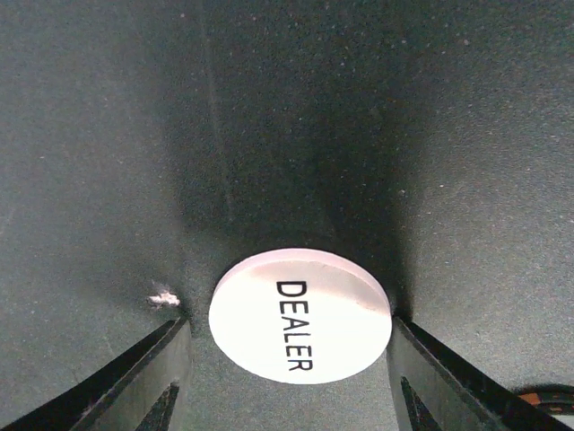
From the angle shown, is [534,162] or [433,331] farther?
[433,331]

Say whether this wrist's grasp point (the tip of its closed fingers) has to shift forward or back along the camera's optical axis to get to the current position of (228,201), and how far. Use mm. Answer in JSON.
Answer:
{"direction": "back", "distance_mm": 19}

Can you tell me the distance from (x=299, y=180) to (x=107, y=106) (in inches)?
1.57

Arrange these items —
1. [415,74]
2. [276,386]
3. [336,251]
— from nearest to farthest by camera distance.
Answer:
[415,74] → [336,251] → [276,386]

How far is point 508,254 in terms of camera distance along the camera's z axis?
7.8 centimetres

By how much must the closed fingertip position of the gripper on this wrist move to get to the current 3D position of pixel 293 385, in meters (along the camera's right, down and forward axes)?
(0.001, 0.020, 0.015)

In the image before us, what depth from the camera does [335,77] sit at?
0.061 m

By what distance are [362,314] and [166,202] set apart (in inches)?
2.14

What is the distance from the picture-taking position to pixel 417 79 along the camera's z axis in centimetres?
6.1

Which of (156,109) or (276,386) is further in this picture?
(276,386)

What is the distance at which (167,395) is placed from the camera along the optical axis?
0.266 feet

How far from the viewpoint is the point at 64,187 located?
0.077 m

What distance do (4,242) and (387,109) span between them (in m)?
0.096

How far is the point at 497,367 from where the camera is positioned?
0.324 feet

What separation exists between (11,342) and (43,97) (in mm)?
85

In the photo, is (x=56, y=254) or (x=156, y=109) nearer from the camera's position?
(x=156, y=109)

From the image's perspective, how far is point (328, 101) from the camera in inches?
2.51

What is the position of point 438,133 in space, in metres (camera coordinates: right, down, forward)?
(0.028, -0.016, 0.065)

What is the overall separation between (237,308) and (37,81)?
0.064 m

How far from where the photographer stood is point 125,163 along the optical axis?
0.240 feet

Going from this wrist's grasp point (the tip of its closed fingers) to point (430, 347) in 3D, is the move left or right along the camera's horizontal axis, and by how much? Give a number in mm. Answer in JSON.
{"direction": "right", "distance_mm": 29}

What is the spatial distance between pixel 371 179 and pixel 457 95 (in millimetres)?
21

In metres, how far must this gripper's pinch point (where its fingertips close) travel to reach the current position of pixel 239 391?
0.034

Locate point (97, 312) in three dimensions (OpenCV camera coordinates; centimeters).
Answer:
(-5.4, 2.7, 9.8)

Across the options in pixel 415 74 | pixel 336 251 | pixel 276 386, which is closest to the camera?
pixel 415 74

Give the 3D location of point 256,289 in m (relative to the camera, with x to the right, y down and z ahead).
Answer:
(-0.008, 0.017, 0.085)

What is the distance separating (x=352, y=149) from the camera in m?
0.068
